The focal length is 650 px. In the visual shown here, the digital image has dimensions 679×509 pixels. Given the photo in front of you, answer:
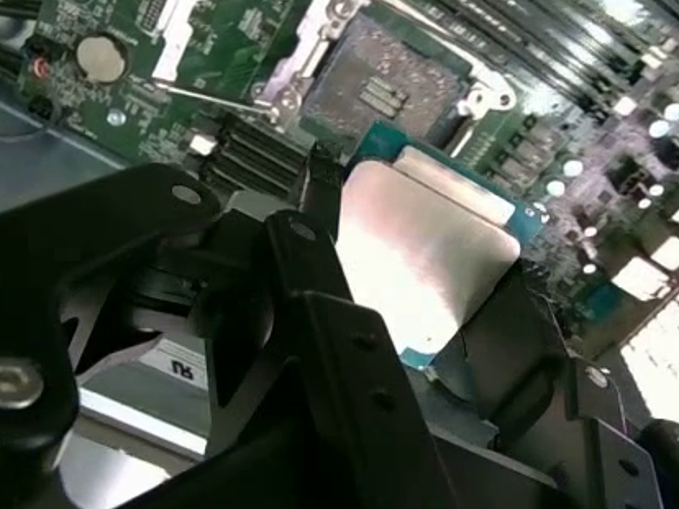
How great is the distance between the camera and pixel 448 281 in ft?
0.494

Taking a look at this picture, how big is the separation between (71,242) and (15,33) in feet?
0.875

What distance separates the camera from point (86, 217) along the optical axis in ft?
0.303

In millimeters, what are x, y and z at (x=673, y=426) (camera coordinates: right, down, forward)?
(58, 30, 109)

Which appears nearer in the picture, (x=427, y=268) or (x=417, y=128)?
(x=427, y=268)

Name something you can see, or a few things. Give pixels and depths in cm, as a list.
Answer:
- cpu [427, 245]: 14.6 cm

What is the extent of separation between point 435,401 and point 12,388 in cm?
26.1

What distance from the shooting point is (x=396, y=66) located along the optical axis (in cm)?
28.7

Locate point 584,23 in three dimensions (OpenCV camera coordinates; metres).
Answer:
(0.104, -0.098, 0.275)

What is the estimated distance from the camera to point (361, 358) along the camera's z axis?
0.272ft

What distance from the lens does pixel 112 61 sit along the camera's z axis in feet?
0.945

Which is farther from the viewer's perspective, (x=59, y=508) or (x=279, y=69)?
(x=279, y=69)

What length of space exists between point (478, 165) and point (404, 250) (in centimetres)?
17.7

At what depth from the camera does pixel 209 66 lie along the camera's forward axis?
11.54 inches

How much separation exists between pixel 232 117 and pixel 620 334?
0.718 ft

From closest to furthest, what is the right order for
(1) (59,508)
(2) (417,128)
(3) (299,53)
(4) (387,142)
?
(1) (59,508) → (4) (387,142) → (3) (299,53) → (2) (417,128)

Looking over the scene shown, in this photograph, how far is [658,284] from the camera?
30.7 centimetres

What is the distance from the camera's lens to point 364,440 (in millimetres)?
70
